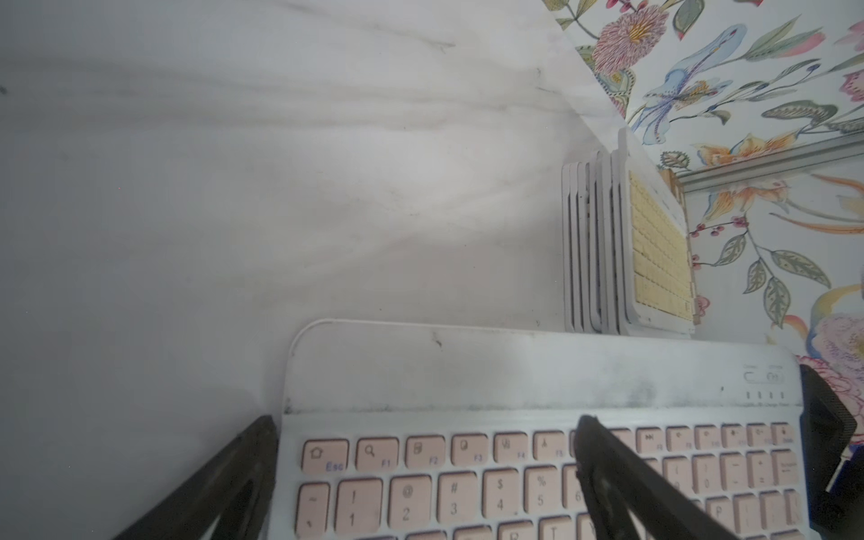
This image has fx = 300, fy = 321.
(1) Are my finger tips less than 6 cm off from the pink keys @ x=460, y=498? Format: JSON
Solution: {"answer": true}
